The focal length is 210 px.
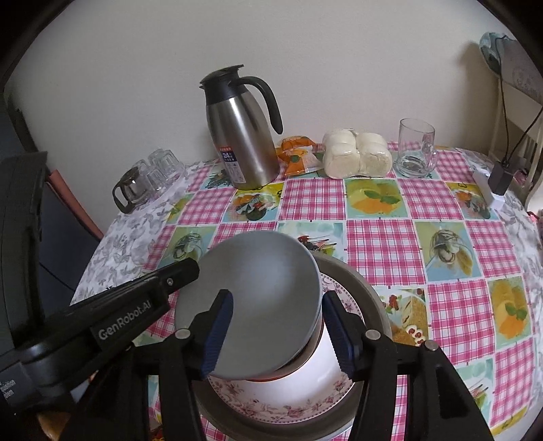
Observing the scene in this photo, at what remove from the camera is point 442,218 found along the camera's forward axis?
0.948 ft

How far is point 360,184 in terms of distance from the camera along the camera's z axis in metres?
0.388

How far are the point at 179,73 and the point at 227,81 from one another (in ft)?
0.972

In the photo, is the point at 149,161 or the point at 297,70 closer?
the point at 297,70

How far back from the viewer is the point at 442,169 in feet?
1.201

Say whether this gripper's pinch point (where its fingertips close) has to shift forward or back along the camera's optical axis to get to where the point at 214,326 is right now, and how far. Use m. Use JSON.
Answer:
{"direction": "back", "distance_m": 0.042}

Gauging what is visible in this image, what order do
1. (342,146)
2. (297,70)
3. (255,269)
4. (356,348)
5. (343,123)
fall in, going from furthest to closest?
(343,123) > (297,70) > (342,146) > (255,269) > (356,348)

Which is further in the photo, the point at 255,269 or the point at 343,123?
the point at 343,123

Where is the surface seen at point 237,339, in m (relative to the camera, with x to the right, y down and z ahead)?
(-0.026, 0.068, 0.127)

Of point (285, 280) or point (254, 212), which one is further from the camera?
point (254, 212)

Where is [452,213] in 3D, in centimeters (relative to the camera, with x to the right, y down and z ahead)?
(33.6, -4.8, 28.6)

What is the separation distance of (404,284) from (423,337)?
82mm

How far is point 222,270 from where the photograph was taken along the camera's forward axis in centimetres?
16.4

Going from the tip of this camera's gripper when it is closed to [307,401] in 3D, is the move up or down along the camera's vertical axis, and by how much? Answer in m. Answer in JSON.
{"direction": "down", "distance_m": 0.127}

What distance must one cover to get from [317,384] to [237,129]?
16.82 inches

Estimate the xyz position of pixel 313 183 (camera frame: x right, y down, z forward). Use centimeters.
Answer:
(8.1, -11.8, 42.3)

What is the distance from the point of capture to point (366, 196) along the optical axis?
36.2 cm

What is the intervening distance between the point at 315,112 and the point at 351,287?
0.478 m

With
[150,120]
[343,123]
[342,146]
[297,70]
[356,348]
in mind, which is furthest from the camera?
[150,120]

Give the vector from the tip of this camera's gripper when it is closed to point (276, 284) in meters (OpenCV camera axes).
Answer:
(0.000, -0.005, 0.014)

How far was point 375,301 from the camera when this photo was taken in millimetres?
192

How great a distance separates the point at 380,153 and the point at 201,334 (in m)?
0.413

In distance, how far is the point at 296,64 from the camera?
0.386m

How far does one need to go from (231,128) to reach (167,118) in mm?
375

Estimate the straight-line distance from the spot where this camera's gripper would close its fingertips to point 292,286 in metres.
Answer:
0.013

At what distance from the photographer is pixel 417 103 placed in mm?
377

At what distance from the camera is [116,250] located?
0.473m
